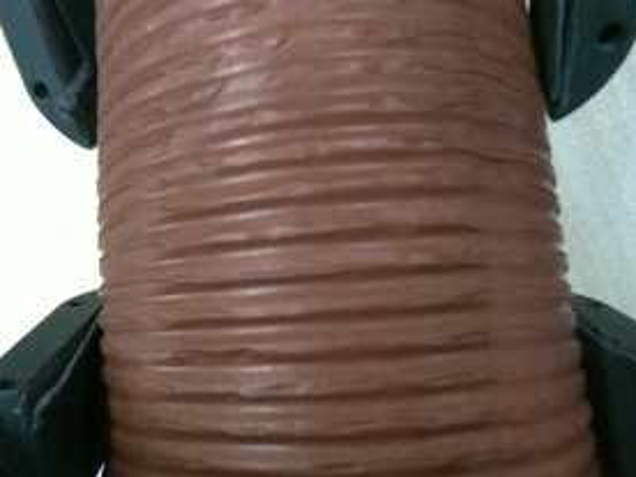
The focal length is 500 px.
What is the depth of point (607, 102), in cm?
15.5
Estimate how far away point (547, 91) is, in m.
0.08
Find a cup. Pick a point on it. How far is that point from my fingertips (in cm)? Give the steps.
Where the fingertips would meet: pixel (328, 309), depth ≈ 11.4 cm
Cup: pixel (328, 252), depth ≈ 5.4 cm
Ahead = object depth − fingertip depth = 5.4 − 11.4 = -6.0 cm
Right of the fingertips ≈ -0.5 cm
Down from the fingertips ≈ -1.0 cm
Straight-line distance = √(ahead² + right² + down²) = √((-6.0)² + (-0.5)² + (-1.0)²) = 6.1 cm
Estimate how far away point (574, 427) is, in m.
0.06
